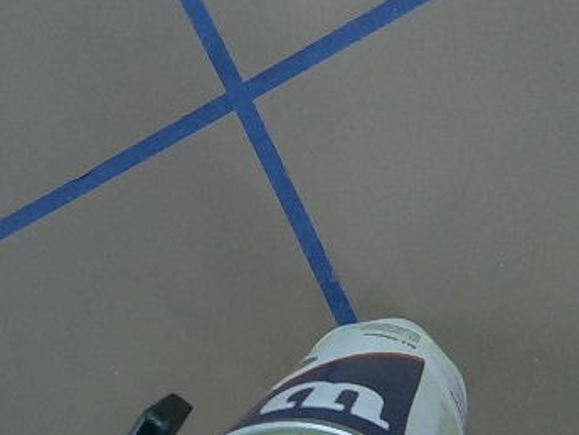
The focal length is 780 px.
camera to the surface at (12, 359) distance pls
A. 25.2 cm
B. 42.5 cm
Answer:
B. 42.5 cm
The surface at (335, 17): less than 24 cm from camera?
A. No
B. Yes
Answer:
A. No
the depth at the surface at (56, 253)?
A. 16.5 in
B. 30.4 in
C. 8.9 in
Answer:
A. 16.5 in
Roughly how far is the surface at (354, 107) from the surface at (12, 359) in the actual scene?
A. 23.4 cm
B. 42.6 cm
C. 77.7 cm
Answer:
A. 23.4 cm
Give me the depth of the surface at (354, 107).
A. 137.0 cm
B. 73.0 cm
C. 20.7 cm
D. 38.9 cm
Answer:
D. 38.9 cm
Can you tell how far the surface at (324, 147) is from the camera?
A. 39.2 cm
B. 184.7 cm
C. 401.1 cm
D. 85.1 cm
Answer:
A. 39.2 cm
